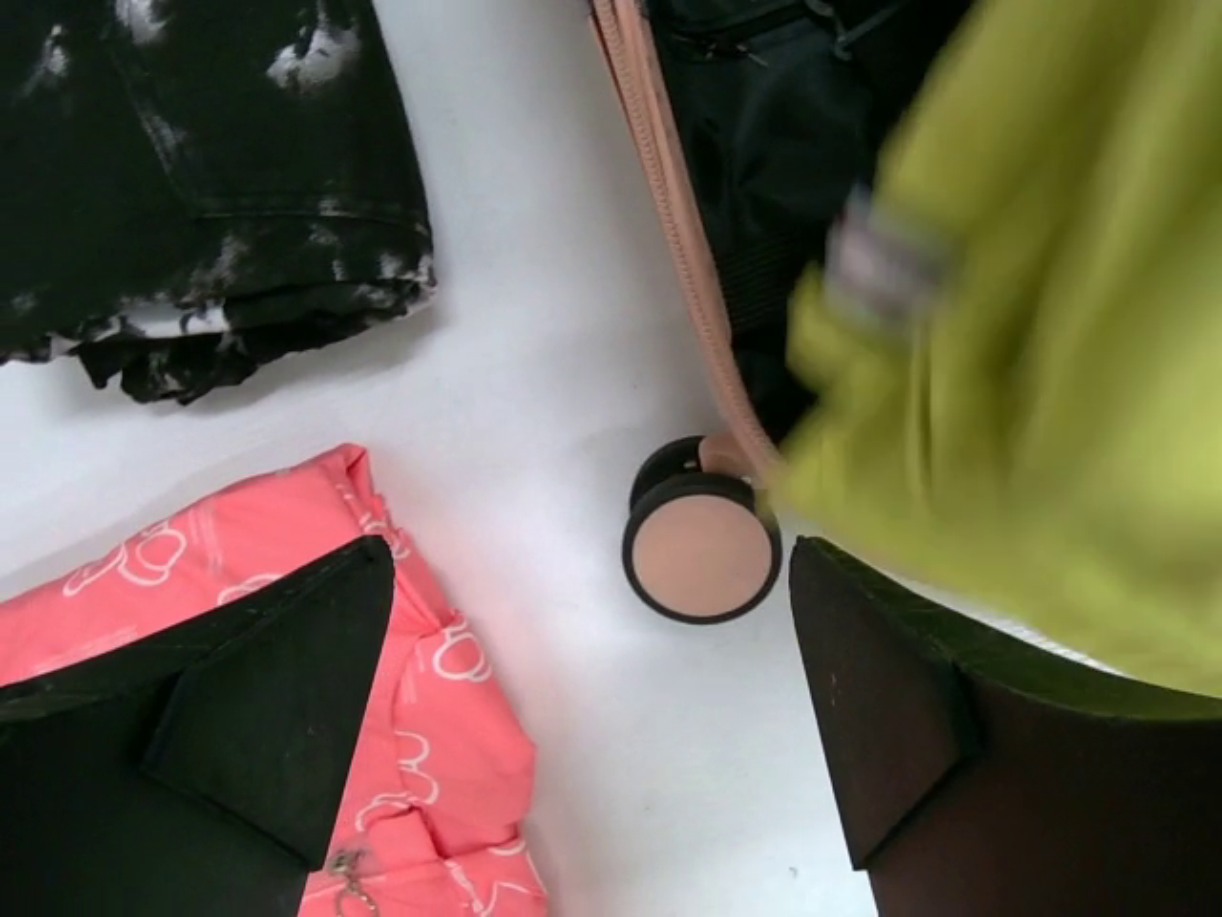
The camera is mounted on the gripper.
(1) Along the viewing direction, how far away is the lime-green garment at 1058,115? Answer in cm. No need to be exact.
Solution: 15 cm.
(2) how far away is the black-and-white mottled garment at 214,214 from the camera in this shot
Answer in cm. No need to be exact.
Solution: 26 cm.
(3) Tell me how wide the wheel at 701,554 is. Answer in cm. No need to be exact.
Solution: 5 cm.
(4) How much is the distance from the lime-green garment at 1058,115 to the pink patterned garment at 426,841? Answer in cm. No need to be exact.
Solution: 31 cm.
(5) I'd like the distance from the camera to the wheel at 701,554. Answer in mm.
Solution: 251 mm.
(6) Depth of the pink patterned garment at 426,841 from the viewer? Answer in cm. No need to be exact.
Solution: 30 cm.
